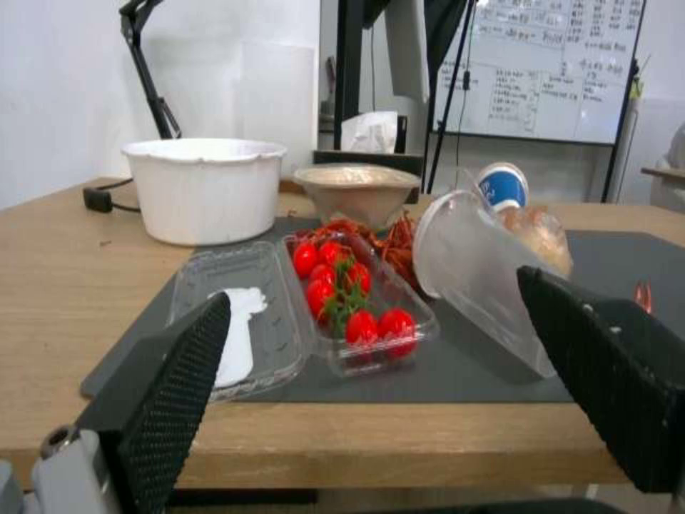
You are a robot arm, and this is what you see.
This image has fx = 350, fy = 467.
depth of the spot at pixel (653, 400)
Answer in mm.
66
How much more depth does the spot at pixel (145, 36) have than the spot at pixel (162, 378), in mm?
621
Say whether the spot at pixel (536, 303) sits closer to the lens than the spot at pixel (486, 427) does. Return a boolean.
True
